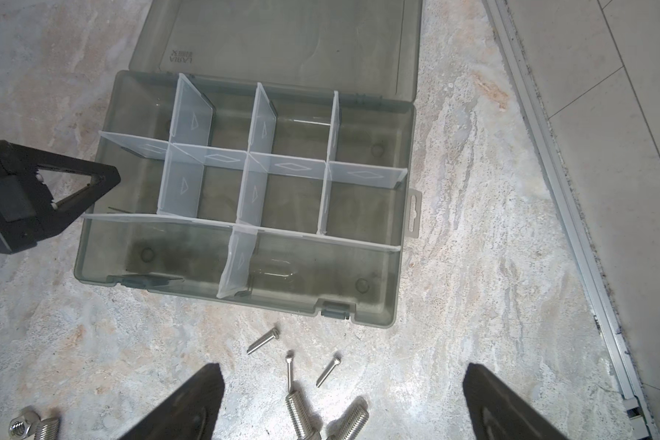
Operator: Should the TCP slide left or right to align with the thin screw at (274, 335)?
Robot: Left.
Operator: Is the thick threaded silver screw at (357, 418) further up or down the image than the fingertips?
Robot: Down.
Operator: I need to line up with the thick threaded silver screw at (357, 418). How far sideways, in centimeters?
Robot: Right 1.8 centimeters.
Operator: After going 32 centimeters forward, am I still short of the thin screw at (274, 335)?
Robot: No.
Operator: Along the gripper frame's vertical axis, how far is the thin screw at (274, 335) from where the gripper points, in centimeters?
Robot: Down 11.6 centimeters.
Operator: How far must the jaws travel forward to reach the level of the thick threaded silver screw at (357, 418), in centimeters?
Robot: 8.5 centimeters.
